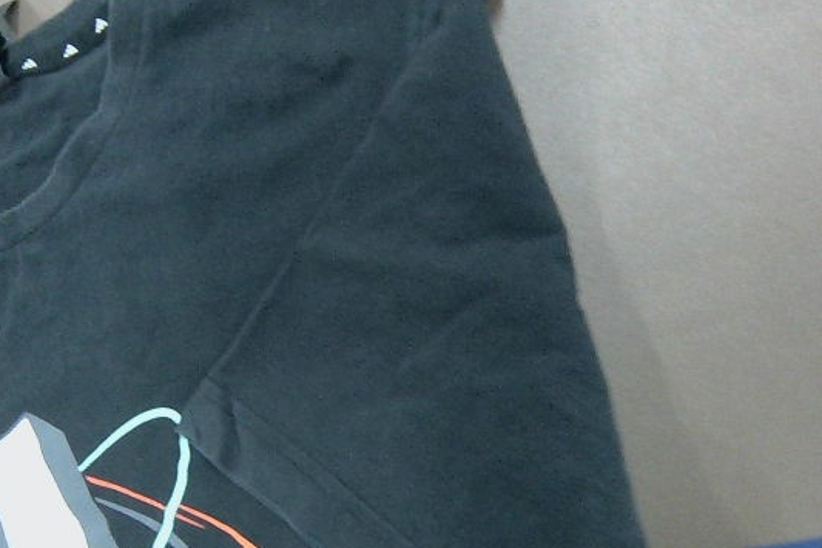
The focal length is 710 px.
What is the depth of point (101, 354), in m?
0.301
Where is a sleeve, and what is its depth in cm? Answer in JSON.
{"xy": [409, 395], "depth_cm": 24.3}
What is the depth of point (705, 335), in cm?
23.3
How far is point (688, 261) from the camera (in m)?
0.237
